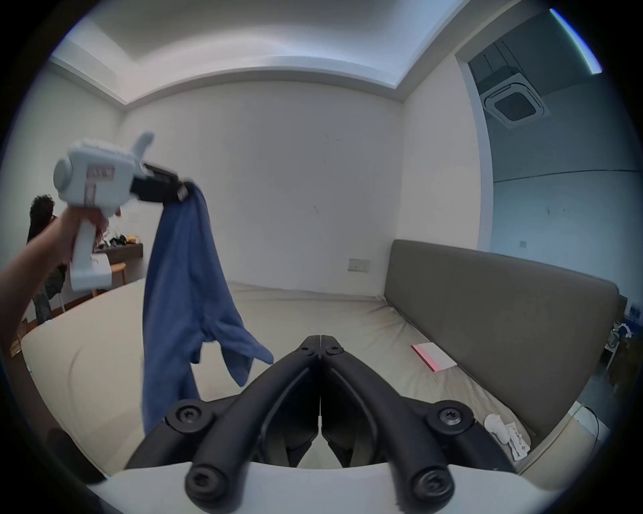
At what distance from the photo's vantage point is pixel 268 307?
3.627ft

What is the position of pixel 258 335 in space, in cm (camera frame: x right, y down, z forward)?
(-29.1, 35.7, 79.1)

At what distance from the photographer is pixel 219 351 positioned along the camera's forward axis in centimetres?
61.5

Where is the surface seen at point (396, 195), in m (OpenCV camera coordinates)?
(0.623, -0.519, 1.456)

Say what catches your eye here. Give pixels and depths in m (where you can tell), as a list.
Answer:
- hanging shirt (184, 295)
- pink book (433, 356): 0.702 m

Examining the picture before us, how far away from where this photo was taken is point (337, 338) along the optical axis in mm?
856

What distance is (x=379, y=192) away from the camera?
4.728 ft

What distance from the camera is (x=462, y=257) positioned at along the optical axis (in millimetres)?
714

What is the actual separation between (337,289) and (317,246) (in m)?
0.384

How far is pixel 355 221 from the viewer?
1455 millimetres

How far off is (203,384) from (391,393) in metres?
0.643

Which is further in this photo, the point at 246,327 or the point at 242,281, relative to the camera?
the point at 242,281

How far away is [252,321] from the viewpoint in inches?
35.42

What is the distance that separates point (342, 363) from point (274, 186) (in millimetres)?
1459

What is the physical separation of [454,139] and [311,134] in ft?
3.468

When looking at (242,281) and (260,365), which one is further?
(242,281)

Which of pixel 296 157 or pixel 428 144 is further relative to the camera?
pixel 296 157

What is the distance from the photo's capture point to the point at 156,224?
1279 mm
